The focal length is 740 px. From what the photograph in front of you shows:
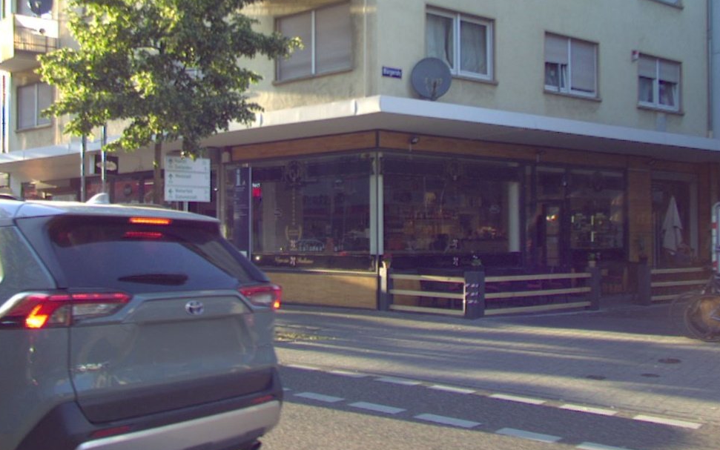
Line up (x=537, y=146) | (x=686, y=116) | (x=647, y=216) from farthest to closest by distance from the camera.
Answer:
(x=686, y=116) → (x=647, y=216) → (x=537, y=146)

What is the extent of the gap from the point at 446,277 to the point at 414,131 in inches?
128

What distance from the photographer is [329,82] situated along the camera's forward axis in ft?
52.3

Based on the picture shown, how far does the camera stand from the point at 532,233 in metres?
18.2

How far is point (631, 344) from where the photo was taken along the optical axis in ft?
37.2

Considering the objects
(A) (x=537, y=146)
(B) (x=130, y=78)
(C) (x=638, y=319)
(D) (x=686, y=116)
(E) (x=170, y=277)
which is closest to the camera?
(E) (x=170, y=277)

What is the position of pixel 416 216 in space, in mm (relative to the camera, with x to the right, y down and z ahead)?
(1666, -252, 22572)

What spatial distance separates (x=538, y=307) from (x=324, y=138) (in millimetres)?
5924

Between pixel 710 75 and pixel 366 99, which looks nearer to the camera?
pixel 366 99

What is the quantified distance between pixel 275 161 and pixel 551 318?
22.7 ft

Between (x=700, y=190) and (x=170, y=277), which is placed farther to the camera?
(x=700, y=190)

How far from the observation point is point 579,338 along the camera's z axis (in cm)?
1186

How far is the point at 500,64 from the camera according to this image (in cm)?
1754

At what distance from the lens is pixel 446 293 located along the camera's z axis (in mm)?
14246

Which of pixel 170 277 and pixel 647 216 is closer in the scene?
pixel 170 277

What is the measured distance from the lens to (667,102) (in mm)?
22473

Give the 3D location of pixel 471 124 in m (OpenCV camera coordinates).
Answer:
(2.20, -1.94, 15.02)

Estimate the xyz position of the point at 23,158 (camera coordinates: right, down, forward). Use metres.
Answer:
(-9.51, -1.83, 20.08)

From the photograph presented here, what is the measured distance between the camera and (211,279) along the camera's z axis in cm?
371

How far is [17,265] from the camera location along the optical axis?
319 centimetres

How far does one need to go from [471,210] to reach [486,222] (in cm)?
63

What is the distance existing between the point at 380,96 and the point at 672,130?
12386 mm

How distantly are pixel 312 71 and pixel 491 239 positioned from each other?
313 inches
